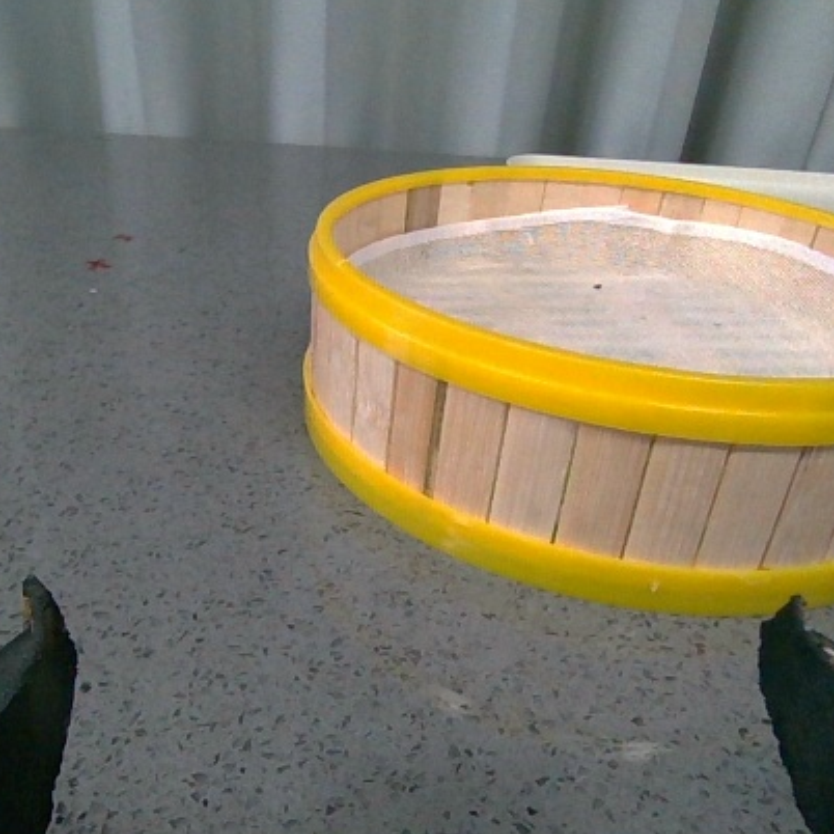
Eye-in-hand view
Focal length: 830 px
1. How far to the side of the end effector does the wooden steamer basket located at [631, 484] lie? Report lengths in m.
0.064 m right
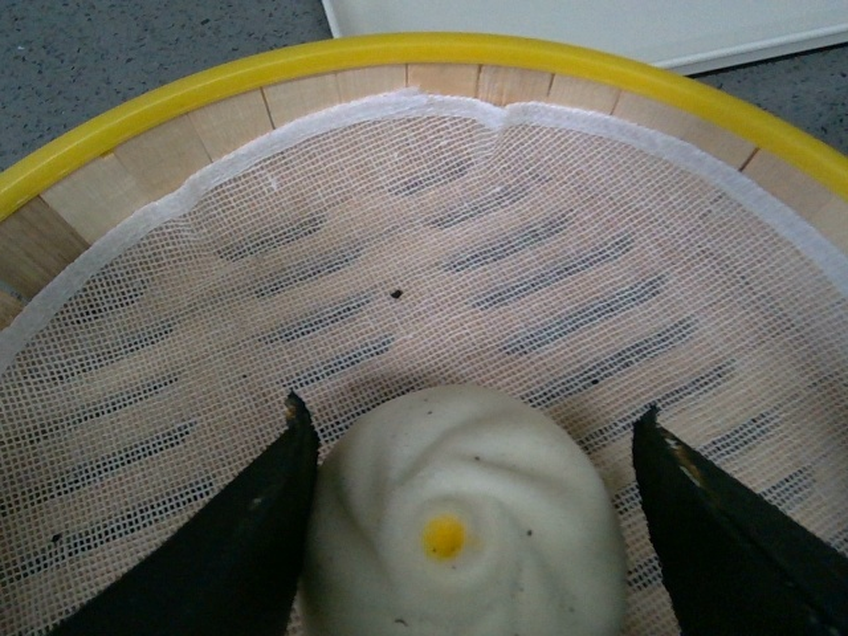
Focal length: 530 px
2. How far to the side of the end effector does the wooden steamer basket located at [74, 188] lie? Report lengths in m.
0.082 m left
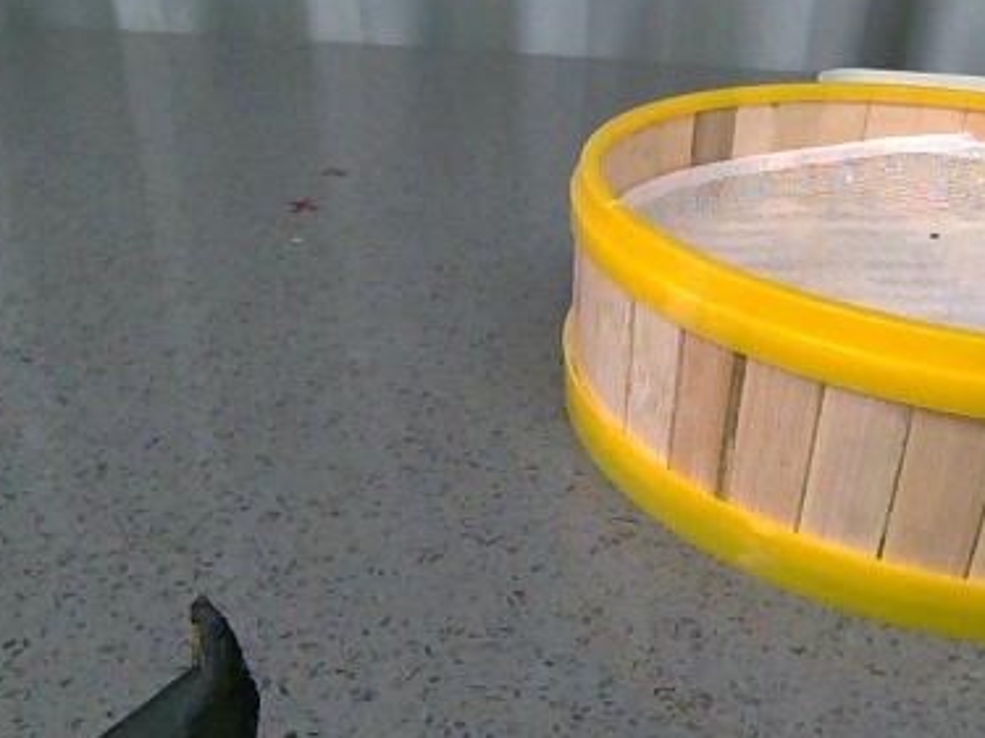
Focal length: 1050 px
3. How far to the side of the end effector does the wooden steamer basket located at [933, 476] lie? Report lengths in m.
0.059 m right
